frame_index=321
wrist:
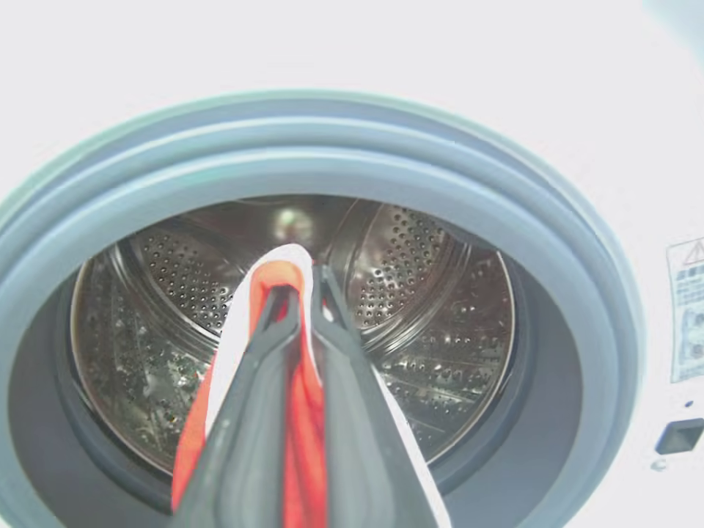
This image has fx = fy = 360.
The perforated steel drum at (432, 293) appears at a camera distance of 23 inches.
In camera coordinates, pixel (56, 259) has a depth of 5 inches.
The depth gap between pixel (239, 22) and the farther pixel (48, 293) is 1 inch.
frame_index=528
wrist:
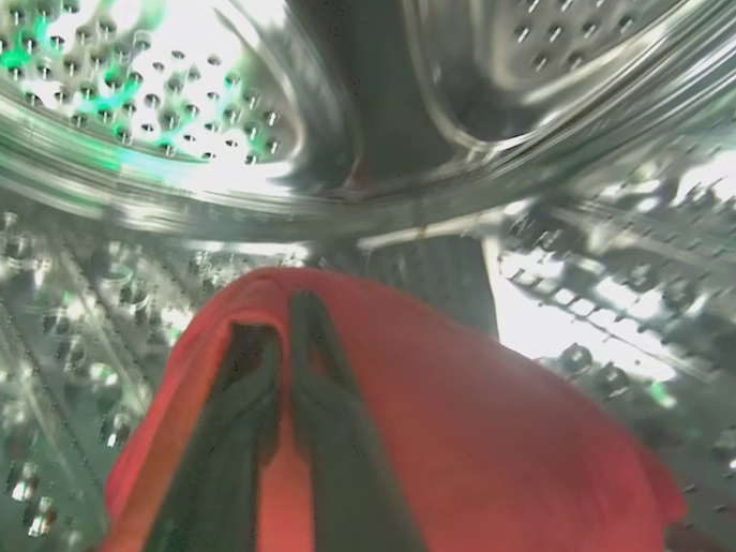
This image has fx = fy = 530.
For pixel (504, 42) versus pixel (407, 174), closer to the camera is pixel (504, 42).
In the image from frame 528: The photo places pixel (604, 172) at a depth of 12 inches.
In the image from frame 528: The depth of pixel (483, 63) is 12 inches.
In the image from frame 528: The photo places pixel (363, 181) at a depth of 13 inches.
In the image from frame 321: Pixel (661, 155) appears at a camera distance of 5 inches.
